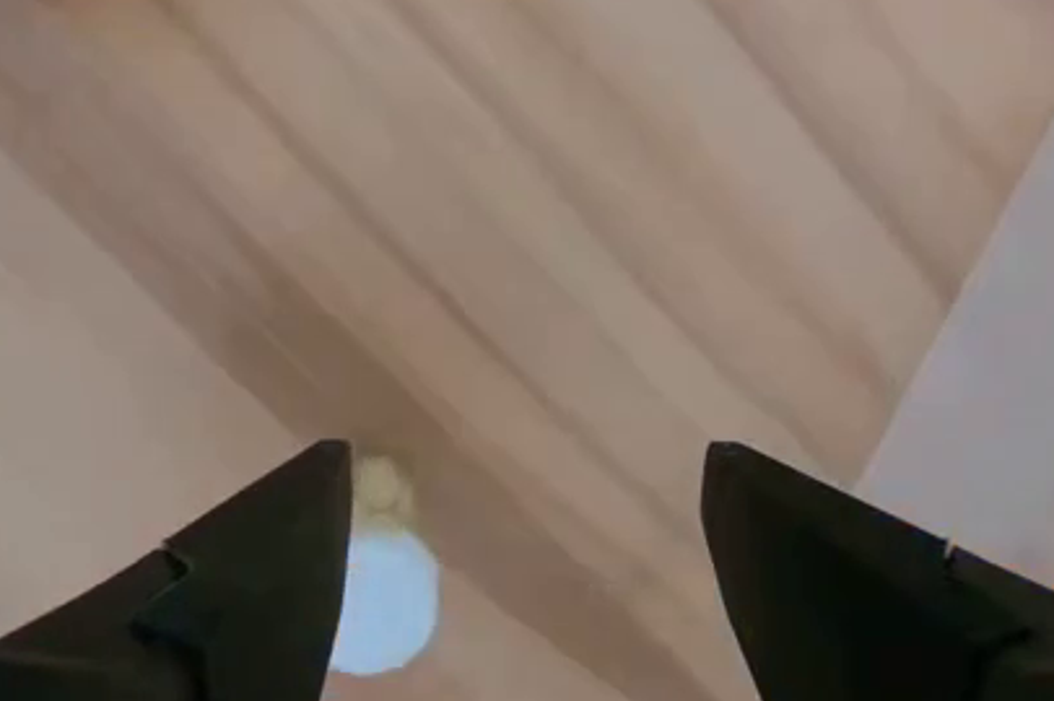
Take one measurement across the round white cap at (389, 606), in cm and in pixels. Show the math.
Actual size ≈ 2.7 cm
Edge pixels: (378, 673), (402, 530)
Size in the image = √((402 − 378)² + (673 − 530)²) = 145 px
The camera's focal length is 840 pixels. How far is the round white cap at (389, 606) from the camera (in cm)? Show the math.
Distance from the camera = focal length × actual size / size in the image = 840 × 2.7 / 145 = 15.6 cm
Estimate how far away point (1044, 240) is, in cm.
21.6
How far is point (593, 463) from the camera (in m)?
0.215
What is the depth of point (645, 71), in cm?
20.3
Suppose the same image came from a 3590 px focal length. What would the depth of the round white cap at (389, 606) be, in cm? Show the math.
Distance from the camera = focal length × actual size / size in the image = 3590 × 2.7 / 145 = 66.8 cm
